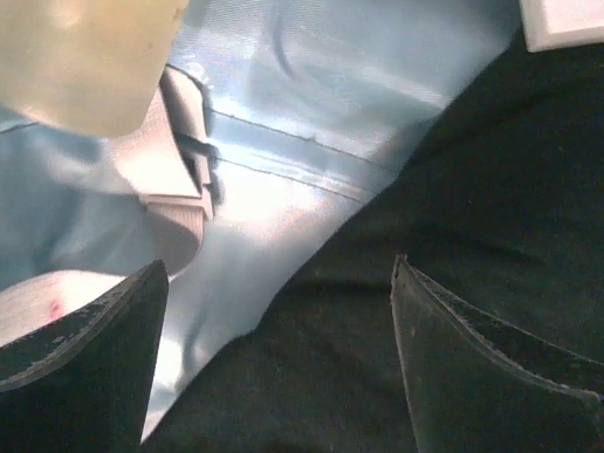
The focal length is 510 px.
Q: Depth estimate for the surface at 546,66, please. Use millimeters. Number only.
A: 142
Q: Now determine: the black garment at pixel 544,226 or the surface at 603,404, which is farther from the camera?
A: black garment at pixel 544,226
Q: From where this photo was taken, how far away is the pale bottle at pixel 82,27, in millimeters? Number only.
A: 116
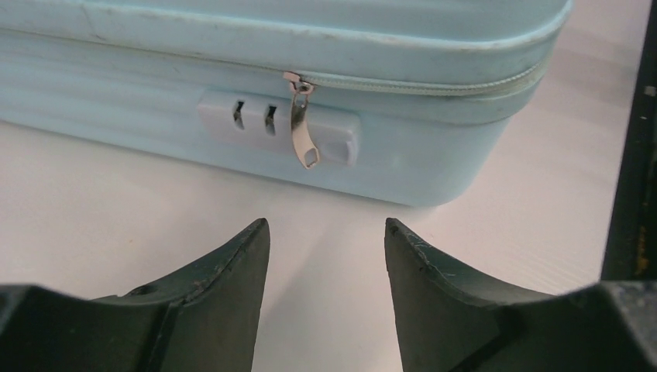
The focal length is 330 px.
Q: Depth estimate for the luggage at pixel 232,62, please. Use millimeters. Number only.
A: 139
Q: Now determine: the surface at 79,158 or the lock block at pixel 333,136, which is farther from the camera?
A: surface at 79,158
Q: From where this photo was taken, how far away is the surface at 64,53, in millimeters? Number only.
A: 166
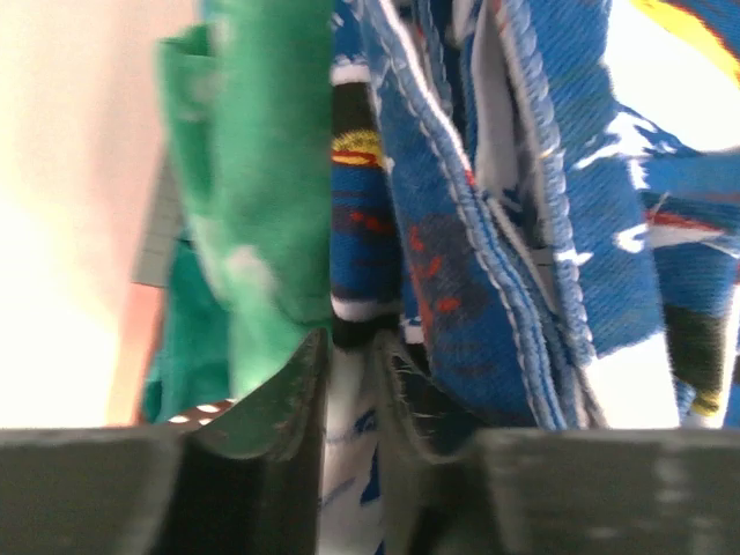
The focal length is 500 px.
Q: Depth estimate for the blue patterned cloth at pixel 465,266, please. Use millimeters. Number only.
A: 97
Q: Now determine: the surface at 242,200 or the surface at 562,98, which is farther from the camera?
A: surface at 242,200
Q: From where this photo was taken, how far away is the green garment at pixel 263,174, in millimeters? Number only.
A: 138
